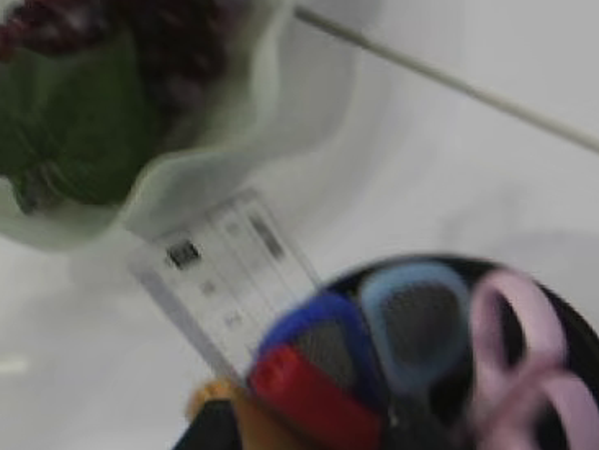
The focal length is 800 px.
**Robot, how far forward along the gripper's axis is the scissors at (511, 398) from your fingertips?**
3.6 centimetres

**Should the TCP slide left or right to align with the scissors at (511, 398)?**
right

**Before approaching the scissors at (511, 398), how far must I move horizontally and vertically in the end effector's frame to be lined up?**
right 4.3 centimetres; down 2.2 centimetres

